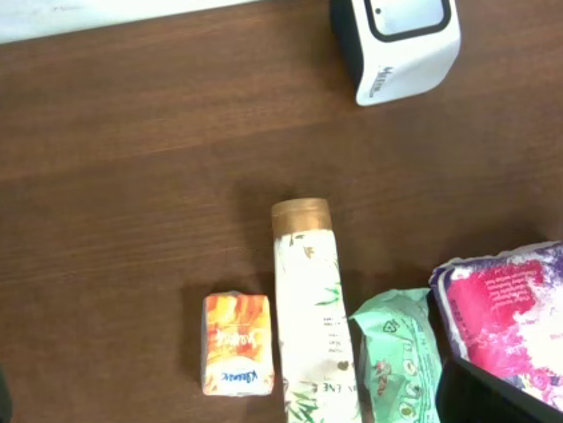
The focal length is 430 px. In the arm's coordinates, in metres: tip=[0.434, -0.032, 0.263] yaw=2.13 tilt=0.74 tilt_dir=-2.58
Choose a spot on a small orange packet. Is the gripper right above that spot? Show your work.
Small orange packet: at (239, 375)
Going straight down, the gripper lands at: (225, 367)
Gap right in the picture ≈ 0.012 m
Gap up in the picture ≈ -0.006 m
Picture right, in the arm's axes = (cos(yaw), sin(yaw)) = (cos(2.13), sin(2.13)) = (-0.531, 0.848)
Picture up, in the arm's axes = (-sin(yaw), cos(yaw)) = (-0.848, -0.531)
Move = gap right · picture right + gap up · picture up = 0.012 · (-0.531, 0.848) + (-0.006) · (-0.848, -0.531) = (-0.001, 0.013) m
Target = tip + move = (0.434, -0.032) + (-0.001, 0.013) = (0.433, -0.019) m
Length of the move = √((-0.001)² + 0.013²) = 0.013 m
Lined up (within 0.02 m)? 0.013 < 0.02, so yes
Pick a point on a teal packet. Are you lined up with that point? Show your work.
Teal packet: at (399, 356)
Going straight down, the gripper lands at: (225, 367)
Gap right in the picture ≈ 0.127 m
Gap up in the picture ≈ 0.008 m
Picture right, in the arm's axes = (cos(yaw), sin(yaw)) = (cos(2.13), sin(2.13)) = (-0.531, 0.848)
Picture up, in the arm's axes = (-sin(yaw), cos(yaw)) = (-0.848, -0.531)
Move = gap right · picture right + gap up · picture up = 0.127 · (-0.531, 0.848) + 0.008 · (-0.848, -0.531) = (-0.074, 0.103) m
Target = tip + move = (0.434, -0.032) + (-0.074, 0.103) = (0.360, 0.071) m
Length of the move = √((-0.074)² + 0.103²) = 0.127 m
Lined up (within 0.02 m)? 0.127 ≥ 0.02, so no
